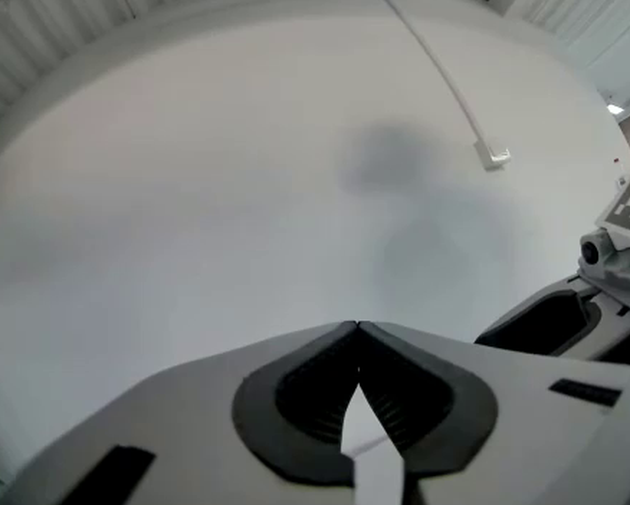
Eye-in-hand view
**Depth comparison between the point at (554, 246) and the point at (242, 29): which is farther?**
Farther: the point at (242, 29)

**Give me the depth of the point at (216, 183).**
The point at (216, 183) sits about 463 mm away.

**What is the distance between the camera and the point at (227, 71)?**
About 497 mm from the camera.

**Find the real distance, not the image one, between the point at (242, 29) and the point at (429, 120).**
Looks like 717 mm.

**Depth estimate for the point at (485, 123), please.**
Looks like 448 mm.

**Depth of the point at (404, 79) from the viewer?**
Maybe 471 mm.

